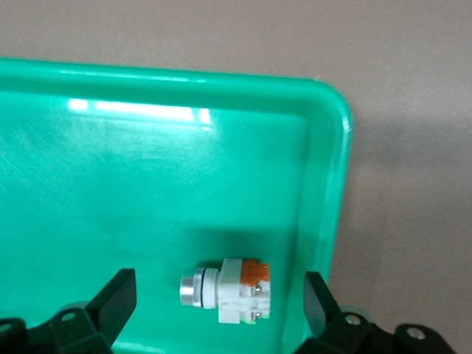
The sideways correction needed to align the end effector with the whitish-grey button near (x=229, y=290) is 0.5cm right.
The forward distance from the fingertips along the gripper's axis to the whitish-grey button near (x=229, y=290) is 2.2cm.
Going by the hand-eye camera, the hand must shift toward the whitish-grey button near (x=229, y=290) down.
